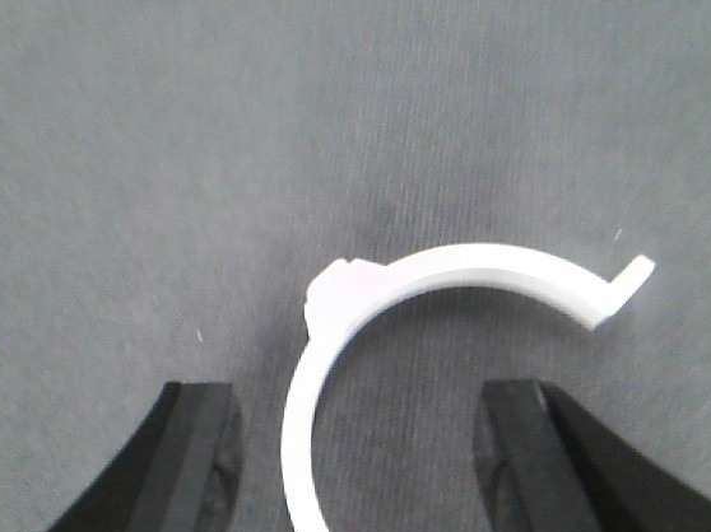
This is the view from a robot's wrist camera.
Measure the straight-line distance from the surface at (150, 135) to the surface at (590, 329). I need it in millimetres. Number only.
176
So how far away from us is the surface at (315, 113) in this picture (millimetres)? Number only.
244
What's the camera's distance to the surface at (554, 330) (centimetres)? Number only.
21.1
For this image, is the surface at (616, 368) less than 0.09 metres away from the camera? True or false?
False
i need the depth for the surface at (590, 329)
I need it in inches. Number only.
8.3
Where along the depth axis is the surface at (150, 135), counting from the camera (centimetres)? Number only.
24.5
